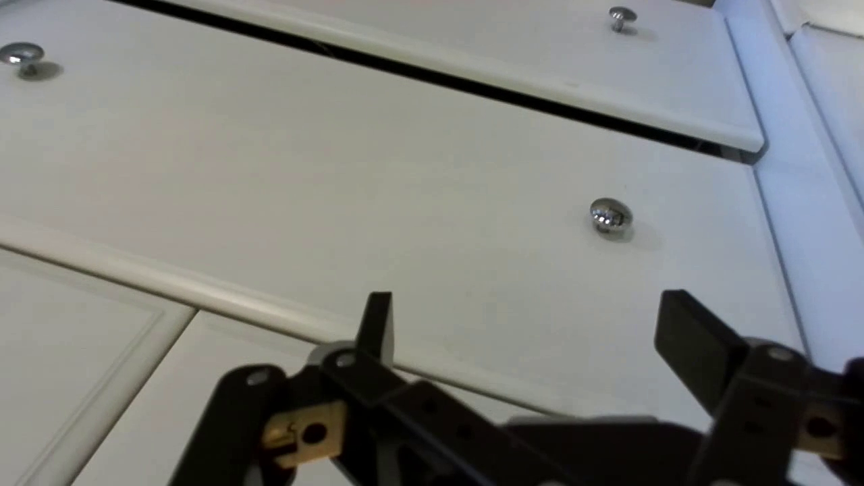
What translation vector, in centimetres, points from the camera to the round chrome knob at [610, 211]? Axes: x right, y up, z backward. (12.7, 2.5, -35.9)
